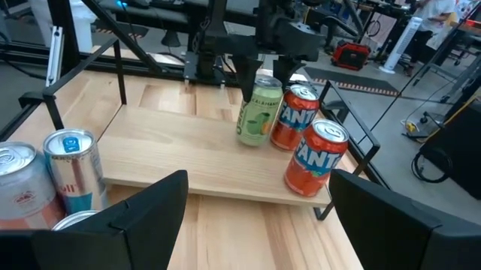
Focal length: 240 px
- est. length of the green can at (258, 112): 13 centimeters
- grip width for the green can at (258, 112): 6 centimeters
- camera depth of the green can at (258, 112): 43 centimeters
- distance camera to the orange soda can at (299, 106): 43 centimeters
